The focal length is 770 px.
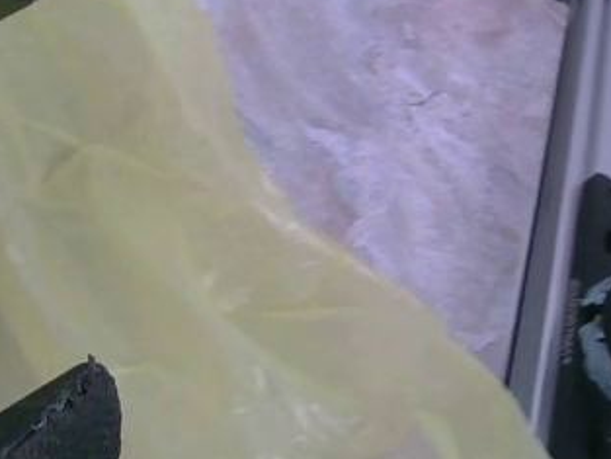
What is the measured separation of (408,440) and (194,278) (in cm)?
9.7

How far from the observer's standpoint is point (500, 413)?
295mm

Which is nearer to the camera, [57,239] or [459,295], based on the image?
[57,239]

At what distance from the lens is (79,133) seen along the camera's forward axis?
0.925ft

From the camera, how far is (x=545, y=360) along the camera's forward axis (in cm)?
33.1

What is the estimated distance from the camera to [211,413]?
0.258 m

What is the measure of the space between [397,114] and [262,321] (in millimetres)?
133

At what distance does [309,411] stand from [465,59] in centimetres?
22.5

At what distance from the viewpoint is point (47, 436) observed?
87mm

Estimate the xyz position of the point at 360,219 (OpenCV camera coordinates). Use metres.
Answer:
(0.024, -0.004, 0.325)

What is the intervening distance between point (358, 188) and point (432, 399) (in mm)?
94

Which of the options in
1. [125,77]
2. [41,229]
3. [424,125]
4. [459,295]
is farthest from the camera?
[424,125]

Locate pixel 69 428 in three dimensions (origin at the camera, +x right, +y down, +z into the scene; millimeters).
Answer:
(-25, 21, 92)

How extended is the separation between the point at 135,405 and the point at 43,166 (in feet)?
0.279

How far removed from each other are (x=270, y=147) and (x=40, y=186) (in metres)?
0.091

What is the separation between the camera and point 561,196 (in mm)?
391

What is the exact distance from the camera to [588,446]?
313mm

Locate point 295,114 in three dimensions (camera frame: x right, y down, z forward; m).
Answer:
(-0.004, -0.050, 0.335)

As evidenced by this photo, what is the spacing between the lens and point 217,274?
28.1cm

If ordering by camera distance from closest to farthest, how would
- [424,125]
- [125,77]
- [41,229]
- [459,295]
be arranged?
[41,229] < [125,77] < [459,295] < [424,125]

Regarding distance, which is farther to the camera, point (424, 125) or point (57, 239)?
point (424, 125)

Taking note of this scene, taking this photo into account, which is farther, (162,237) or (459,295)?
(459,295)

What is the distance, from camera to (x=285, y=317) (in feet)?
0.940
